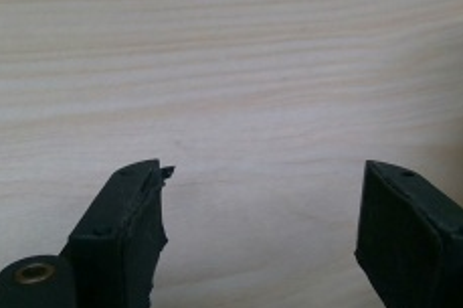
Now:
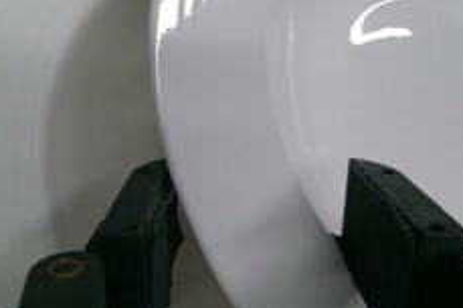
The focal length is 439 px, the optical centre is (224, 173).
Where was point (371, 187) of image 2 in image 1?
on the gripper
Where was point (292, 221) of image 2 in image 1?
moved
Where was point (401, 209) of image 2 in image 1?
on the gripper
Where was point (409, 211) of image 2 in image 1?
on the gripper
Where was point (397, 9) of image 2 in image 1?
out of view
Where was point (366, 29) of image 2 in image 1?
out of view
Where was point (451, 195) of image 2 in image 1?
out of view
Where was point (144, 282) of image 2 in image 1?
on the gripper
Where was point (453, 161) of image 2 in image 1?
out of view
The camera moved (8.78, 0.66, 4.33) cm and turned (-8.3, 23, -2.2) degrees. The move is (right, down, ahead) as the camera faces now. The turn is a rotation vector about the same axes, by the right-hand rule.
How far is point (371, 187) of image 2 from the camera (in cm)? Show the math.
In image 1: it moves with the camera, so can't triangulate
Depth: about 8.3 cm
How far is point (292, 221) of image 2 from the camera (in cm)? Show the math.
In image 1: it moved, so can't triangulate
Depth: about 9.2 cm
